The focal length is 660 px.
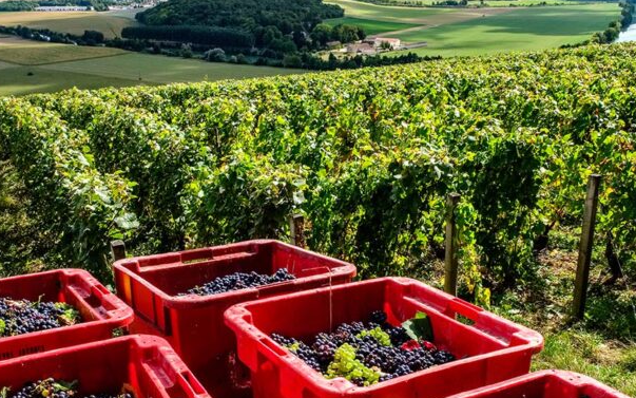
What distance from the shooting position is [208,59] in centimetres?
6304

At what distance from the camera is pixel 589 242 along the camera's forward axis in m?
6.54

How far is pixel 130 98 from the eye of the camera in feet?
74.5

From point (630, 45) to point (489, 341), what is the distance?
3317cm

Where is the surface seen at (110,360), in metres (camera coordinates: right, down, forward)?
(-0.98, 0.76, 3.06)

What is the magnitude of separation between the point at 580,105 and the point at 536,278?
3285 mm

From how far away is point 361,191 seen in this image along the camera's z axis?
22.3ft

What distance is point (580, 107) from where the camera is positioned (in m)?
9.80

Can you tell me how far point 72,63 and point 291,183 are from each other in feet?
187

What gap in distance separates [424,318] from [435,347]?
190 millimetres

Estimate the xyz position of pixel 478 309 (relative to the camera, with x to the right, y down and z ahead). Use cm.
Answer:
(78, 54, 322)

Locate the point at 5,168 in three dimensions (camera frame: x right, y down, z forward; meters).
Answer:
(-8.98, -0.86, 19.05)

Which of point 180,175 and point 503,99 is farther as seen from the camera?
point 503,99

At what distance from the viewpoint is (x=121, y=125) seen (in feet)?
41.2

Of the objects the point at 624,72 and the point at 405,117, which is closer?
the point at 405,117

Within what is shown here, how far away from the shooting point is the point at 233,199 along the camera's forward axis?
708 centimetres

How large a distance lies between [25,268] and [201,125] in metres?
4.07

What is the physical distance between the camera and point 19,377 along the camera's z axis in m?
2.89

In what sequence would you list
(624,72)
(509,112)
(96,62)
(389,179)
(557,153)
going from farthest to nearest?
1. (96,62)
2. (624,72)
3. (509,112)
4. (557,153)
5. (389,179)

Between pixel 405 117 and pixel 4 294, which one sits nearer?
pixel 4 294

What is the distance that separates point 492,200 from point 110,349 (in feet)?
17.6

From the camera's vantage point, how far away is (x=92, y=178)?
7673 millimetres

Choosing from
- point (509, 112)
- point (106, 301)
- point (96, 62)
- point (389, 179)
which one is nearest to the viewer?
point (106, 301)
